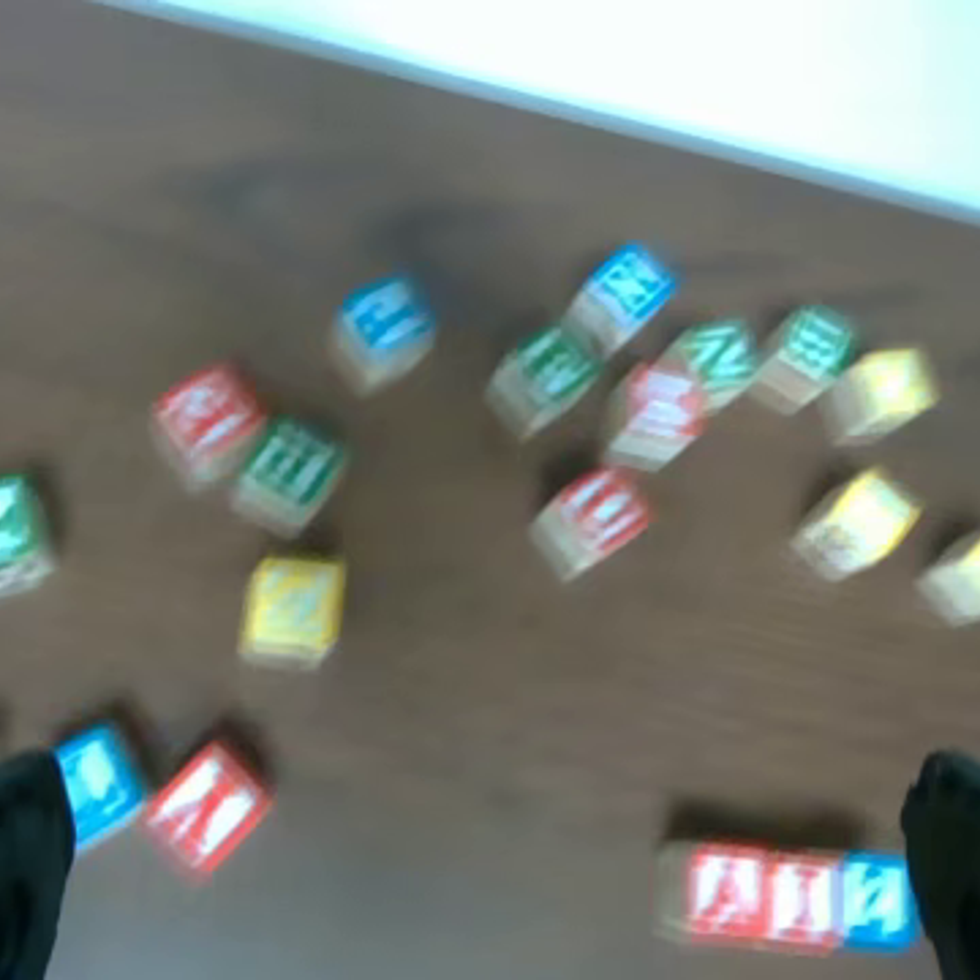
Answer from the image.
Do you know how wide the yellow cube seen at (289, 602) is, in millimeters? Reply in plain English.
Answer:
Side to side, the width of the yellow cube seen at (289, 602) is about 33 millimeters.
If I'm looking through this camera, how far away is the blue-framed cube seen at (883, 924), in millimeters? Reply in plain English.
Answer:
The depth of the blue-framed cube seen at (883, 924) is 329 millimeters.
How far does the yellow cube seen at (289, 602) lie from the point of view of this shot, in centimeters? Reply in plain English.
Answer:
The estimated depth of the yellow cube seen at (289, 602) from the camera is 32.0 centimeters.
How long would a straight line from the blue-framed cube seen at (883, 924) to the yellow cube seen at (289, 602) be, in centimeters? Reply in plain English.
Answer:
The estimated distance from the yellow cube seen at (289, 602) to the blue-framed cube seen at (883, 924) is 25.2 centimeters.
